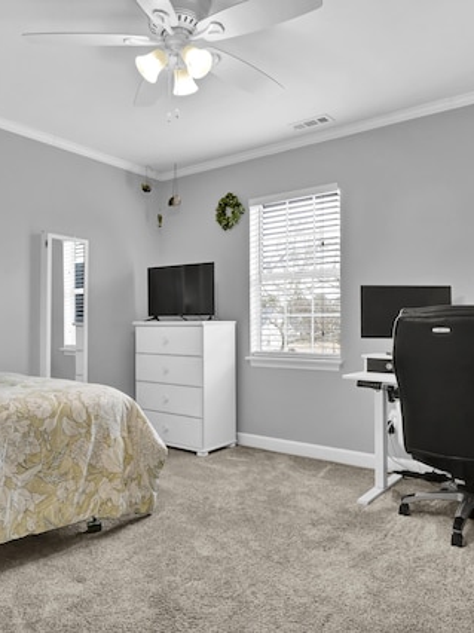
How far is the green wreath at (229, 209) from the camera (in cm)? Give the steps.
Endpoints: (216, 222), (240, 200)
True size ≈ 27.8 cm
Apparent size = √((240 − 216)² + (222 − 200)²) = 33 px
Focal length ≈ 530 px
Depth = focal length × true size / apparent size = 530 × 27.8 / 33 = 446.5 cm
